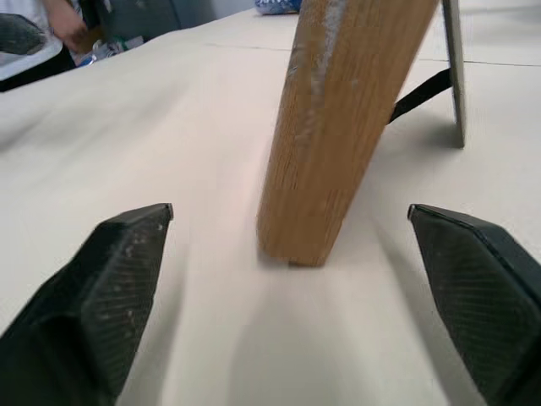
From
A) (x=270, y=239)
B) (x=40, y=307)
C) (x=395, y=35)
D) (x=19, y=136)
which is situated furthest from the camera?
(x=19, y=136)

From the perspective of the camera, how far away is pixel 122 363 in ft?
0.22

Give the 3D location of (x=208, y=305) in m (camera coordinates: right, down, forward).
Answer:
(-0.020, 0.035, 0.114)

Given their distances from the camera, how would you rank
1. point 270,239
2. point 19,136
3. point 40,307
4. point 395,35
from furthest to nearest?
point 19,136
point 270,239
point 395,35
point 40,307

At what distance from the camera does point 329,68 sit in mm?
89

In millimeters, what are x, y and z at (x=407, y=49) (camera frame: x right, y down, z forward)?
(37, -40, 87)

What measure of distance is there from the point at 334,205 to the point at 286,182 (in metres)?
0.02

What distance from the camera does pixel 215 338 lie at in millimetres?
104

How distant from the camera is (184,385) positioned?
9.3 cm

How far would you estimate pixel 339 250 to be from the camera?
0.12m

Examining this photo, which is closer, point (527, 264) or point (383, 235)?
point (527, 264)

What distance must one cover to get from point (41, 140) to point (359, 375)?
0.32 metres

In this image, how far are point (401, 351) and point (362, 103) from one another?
6.8 centimetres

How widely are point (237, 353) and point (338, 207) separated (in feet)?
0.18

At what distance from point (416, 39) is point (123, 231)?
0.09m

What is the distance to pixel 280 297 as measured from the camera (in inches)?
4.39

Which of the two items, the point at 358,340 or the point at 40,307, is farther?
the point at 358,340

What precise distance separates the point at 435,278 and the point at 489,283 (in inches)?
0.80

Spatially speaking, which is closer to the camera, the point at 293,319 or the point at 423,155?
the point at 293,319

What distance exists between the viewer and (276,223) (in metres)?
0.11

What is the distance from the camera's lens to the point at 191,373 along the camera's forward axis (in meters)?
0.10

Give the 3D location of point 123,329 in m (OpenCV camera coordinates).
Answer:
(-0.028, 0.025, 0.066)

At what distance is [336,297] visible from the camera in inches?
4.18
